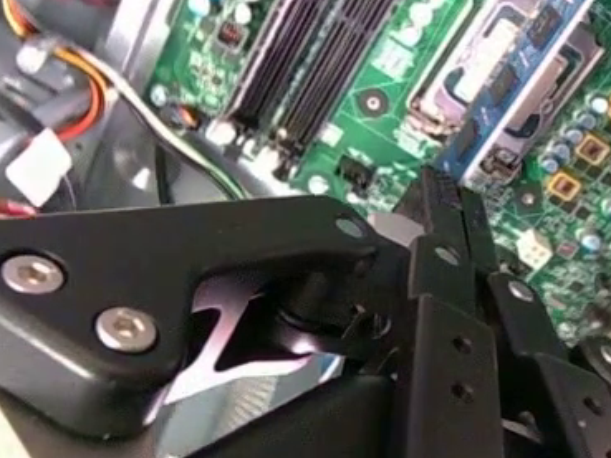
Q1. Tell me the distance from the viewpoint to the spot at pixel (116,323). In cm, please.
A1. 7.8

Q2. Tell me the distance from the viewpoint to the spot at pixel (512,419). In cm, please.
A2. 9.9

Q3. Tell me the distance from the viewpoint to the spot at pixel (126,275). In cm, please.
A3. 8.5

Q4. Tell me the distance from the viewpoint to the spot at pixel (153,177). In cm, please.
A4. 30.6

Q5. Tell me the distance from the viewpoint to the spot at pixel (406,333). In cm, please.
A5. 9.5

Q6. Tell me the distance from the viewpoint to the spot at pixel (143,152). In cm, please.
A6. 30.0

